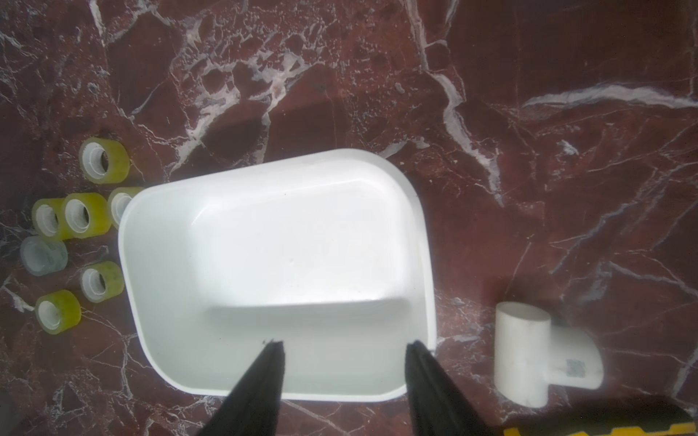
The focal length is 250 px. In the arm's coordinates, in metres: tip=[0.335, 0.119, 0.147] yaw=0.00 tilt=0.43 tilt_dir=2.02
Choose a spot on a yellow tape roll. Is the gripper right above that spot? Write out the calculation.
Yellow tape roll: at (83, 208)
Spot straight below the gripper: (373, 262)
Gap right in the picture ≈ -0.344 m
Gap up in the picture ≈ 0.041 m
Picture right, in the arm's axes = (cos(yaw), sin(yaw)) = (cos(0.00), sin(0.00)) = (1.000, 0.000)
Picture up, in the arm's axes = (-sin(yaw), cos(yaw)) = (0.000, 1.000)
Move = gap right * picture right + gap up * picture up = -0.344 * (1.000, 0.000) + 0.041 * (0.000, 1.000) = (-0.344, 0.041) m
Goal = tip + move = (0.335, 0.119) + (-0.344, 0.041) = (-0.009, 0.160) m
Distance to move = sqrt((-0.344)^2 + 0.041^2) = 0.346 m
Lined up (within 0.02 m)? 0.346 >= 0.02, so no
